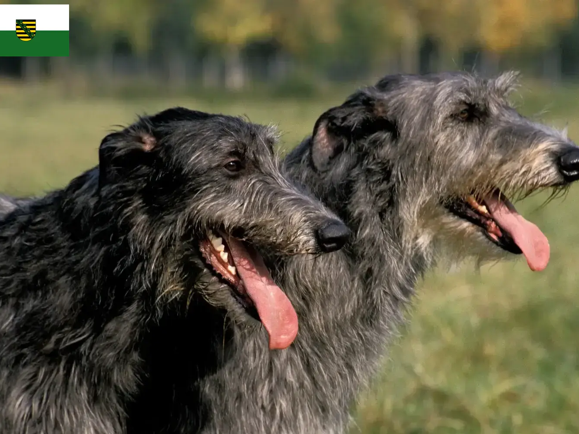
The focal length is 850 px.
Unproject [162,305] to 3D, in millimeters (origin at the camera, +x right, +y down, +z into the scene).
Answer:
(-548, 383, 3664)

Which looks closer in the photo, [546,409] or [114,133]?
[114,133]

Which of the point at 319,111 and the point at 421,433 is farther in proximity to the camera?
the point at 319,111

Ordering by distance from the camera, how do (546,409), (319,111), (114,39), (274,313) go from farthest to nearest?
1. (114,39)
2. (319,111)
3. (546,409)
4. (274,313)

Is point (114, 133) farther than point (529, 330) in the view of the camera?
No

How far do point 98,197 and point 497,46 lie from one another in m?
49.4

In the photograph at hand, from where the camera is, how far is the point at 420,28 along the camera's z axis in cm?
4897

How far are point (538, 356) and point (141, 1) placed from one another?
48037mm

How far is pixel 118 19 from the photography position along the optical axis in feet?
165

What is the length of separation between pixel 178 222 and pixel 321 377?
117 cm

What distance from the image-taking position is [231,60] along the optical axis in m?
52.9

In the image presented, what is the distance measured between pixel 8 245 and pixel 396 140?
2.01 metres

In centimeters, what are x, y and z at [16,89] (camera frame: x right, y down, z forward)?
(-1411, -659, 4405)

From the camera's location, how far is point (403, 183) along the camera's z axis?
433 centimetres

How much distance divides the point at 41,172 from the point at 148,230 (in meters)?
12.9

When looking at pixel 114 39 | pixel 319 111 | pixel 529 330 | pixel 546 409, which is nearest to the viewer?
pixel 546 409

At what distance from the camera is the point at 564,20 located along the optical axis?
55.0 meters

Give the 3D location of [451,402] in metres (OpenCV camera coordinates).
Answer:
(1.01, 1.16, 5.26)

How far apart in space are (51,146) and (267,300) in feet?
62.0

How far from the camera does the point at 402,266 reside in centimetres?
437

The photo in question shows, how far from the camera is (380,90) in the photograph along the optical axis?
15.2ft

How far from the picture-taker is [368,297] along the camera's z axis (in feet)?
13.9

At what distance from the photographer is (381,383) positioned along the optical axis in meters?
5.64
